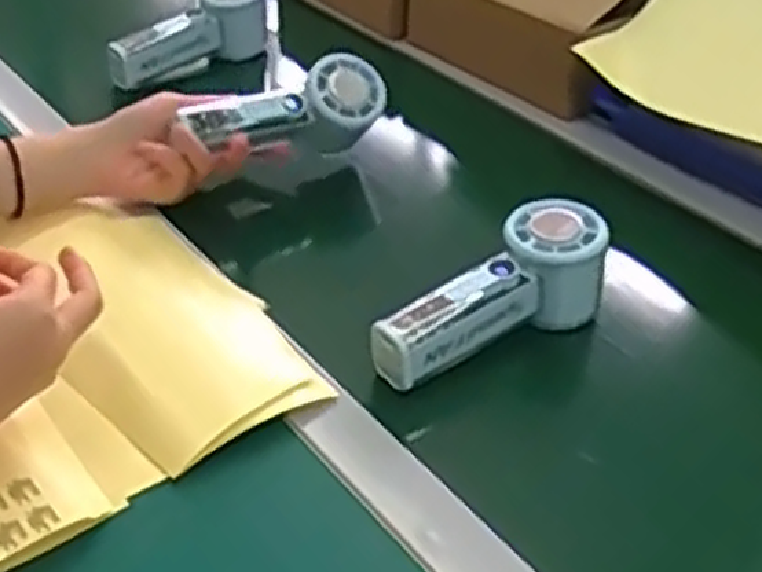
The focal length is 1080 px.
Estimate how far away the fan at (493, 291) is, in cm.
61.4
